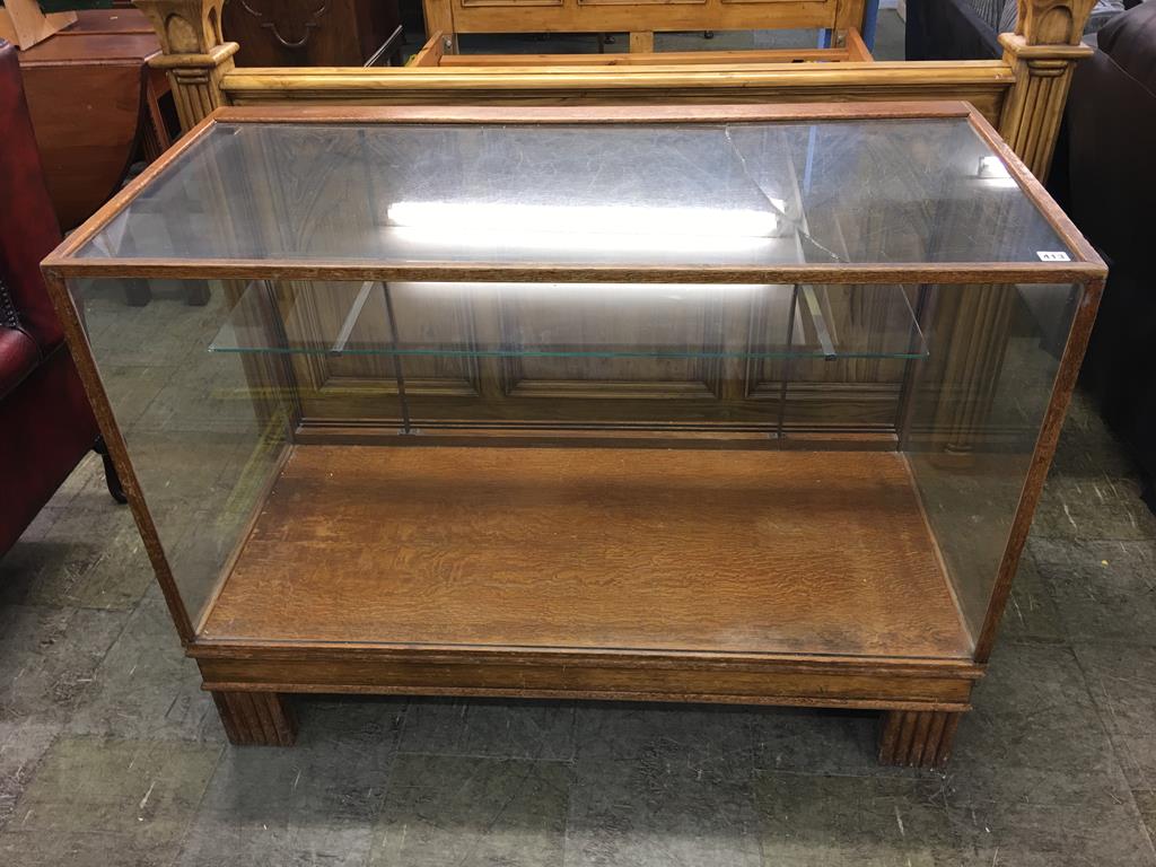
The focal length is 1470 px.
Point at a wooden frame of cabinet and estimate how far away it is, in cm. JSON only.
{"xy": [562, 654], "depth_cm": 184.6}
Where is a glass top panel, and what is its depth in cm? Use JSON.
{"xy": [584, 194], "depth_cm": 177.3}
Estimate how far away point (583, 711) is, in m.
2.029
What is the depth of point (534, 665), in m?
1.860
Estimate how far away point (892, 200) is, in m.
1.752
